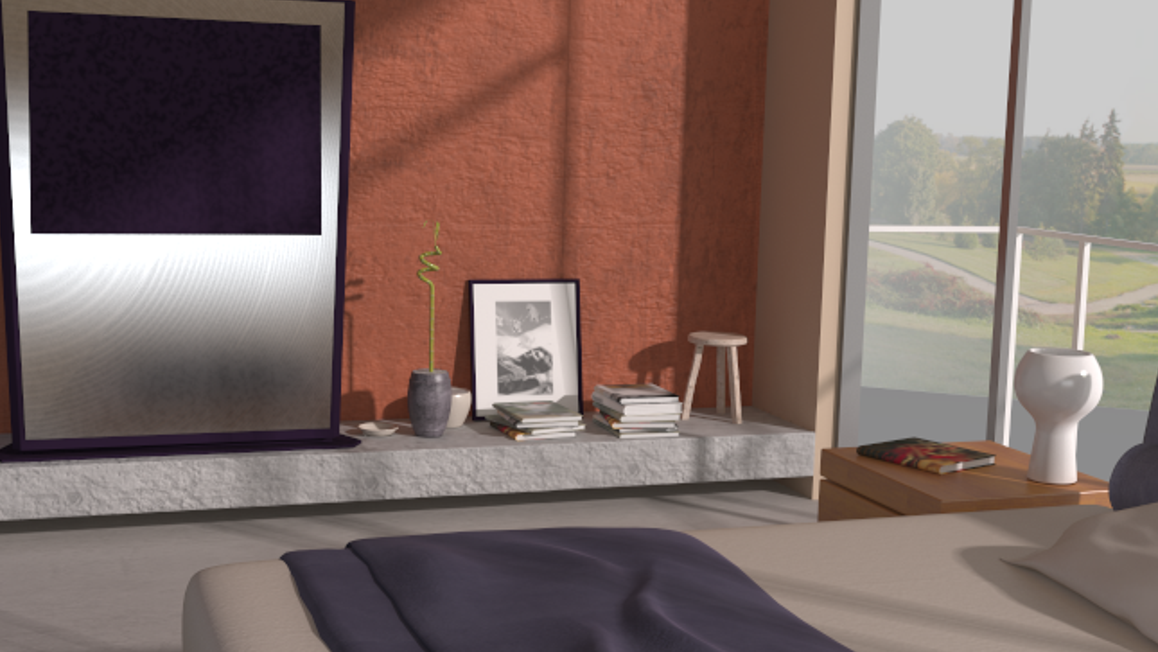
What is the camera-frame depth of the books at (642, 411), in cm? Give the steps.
Edges: (598, 413), (680, 412)
Physical size across the line of sight ≈ 31.9 cm
Size in pixels = sqrt((680 - 598)^2 + (413 - 412)^2) = 82 px
Focal length ≈ 1590 px
Distance = focal length * physical size / size in pixels = 1590 * 31.9 / 82 = 618.5 cm
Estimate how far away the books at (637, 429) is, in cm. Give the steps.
Edges: (594, 424), (679, 430)
Physical size across the line of sight ≈ 33.0 cm
Size in pixels = sqrt((679 - 594)^2 + (430 - 424)^2) = 85 px
Distance = focal length * physical size / size in pixels = 1590 * 33.0 / 85 = 617.3 cm
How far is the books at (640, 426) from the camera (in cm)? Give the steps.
Edges: (595, 421), (679, 428)
Physical size across the line of sight ≈ 32.7 cm
Size in pixels = sqrt((679 - 595)^2 + (428 - 421)^2) = 84 px
Distance = focal length * physical size / size in pixels = 1590 * 32.7 / 84 = 619.0 cm
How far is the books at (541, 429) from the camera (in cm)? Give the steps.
Edges: (490, 424), (585, 426)
Physical size across the line of sight ≈ 36.3 cm
Size in pixels = sqrt((585 - 490)^2 + (426 - 424)^2) = 95 px
Distance = focal length * physical size / size in pixels = 1590 * 36.3 / 95 = 607.5 cm
